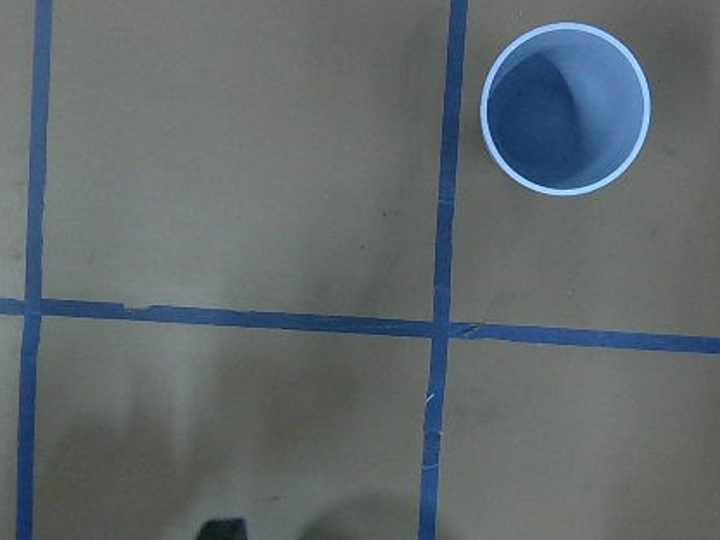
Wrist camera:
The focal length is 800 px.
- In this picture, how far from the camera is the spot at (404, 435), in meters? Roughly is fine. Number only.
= 0.49
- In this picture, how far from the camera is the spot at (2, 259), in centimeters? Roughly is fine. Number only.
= 50
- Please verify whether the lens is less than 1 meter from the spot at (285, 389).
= yes
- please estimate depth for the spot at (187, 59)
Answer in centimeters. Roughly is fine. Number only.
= 48
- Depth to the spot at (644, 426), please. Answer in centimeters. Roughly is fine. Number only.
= 48
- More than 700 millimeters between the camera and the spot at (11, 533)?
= no
